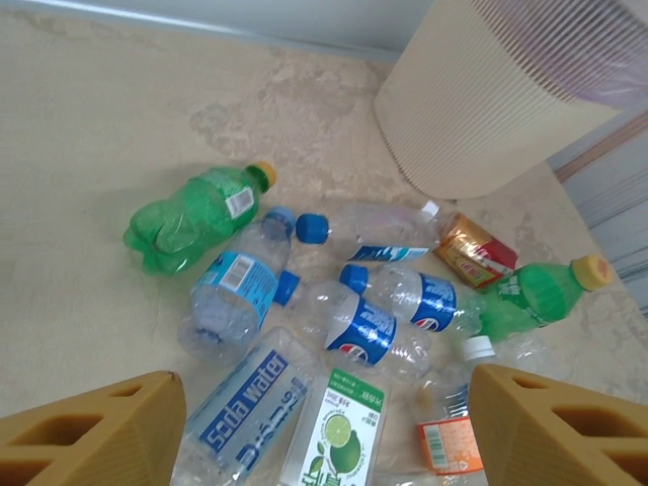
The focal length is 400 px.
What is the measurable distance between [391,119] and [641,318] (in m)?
0.53

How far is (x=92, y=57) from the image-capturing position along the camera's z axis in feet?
1.36

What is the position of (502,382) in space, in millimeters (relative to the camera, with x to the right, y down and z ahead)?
(37, 29, 79)

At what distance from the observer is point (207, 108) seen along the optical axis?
0.45 meters

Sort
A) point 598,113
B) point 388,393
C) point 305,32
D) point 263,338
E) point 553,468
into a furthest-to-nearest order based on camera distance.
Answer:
1. point 305,32
2. point 598,113
3. point 388,393
4. point 263,338
5. point 553,468

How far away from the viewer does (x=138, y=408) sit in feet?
0.24

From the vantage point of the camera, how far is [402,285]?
15.26 inches

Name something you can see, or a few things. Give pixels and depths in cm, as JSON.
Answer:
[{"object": "plastic bottles", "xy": [365, 328], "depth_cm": 34.1}]

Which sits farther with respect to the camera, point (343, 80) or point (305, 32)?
point (305, 32)

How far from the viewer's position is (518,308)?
0.39 meters

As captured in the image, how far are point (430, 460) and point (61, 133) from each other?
1.453 ft

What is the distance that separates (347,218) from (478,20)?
0.24 m

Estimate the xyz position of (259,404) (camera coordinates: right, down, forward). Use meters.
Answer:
(-0.042, 0.113, 0.272)

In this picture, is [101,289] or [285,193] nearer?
[101,289]

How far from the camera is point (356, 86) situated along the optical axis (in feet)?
1.95

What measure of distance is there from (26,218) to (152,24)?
291 millimetres

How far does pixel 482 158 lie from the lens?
18.47 inches

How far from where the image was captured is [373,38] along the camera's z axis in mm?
718
